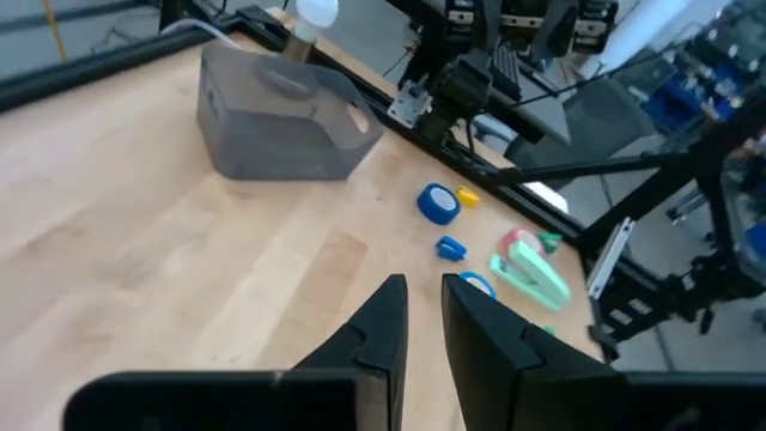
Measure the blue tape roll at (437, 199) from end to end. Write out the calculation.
Real size: about 6.0 cm
Endpoints: (423, 189), (453, 218)
Size in pixels = sqrt((453 - 423)^2 + (218 - 189)^2) = 42 px
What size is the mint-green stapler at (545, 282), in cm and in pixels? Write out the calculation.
Real size: about 10.1 cm
Endpoints: (509, 258), (570, 299)
Size in pixels = sqrt((570 - 509)^2 + (299 - 258)^2) = 73 px
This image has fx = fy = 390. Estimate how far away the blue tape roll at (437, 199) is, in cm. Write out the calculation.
Distance from the camera = focal length * real size / size in pixels = 390 * 6.0 / 42 = 55.7 cm
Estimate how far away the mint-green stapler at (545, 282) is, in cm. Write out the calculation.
Distance from the camera = focal length * real size / size in pixels = 390 * 10.1 / 73 = 54.0 cm
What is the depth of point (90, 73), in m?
0.405
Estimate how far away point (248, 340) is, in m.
0.318
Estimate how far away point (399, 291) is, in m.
0.092
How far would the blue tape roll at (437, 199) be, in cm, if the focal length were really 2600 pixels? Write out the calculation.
Distance from the camera = focal length * real size / size in pixels = 2600 * 6.0 / 42 = 371.4 cm
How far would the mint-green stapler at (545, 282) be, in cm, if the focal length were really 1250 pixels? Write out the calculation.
Distance from the camera = focal length * real size / size in pixels = 1250 * 10.1 / 73 = 172.9 cm
